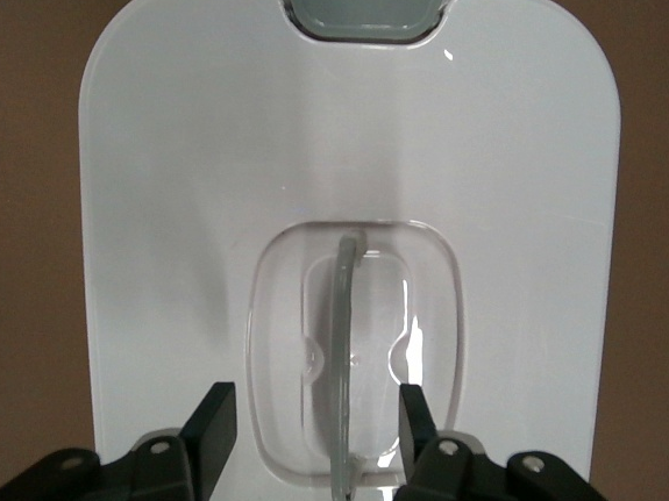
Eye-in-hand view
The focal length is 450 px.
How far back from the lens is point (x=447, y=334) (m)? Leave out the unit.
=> 0.202
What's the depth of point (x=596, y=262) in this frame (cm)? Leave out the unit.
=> 19.9
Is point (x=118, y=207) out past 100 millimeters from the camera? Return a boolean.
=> true
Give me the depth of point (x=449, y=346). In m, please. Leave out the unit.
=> 0.202
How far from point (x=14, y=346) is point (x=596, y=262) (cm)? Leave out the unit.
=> 39.3
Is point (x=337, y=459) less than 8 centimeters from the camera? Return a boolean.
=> false
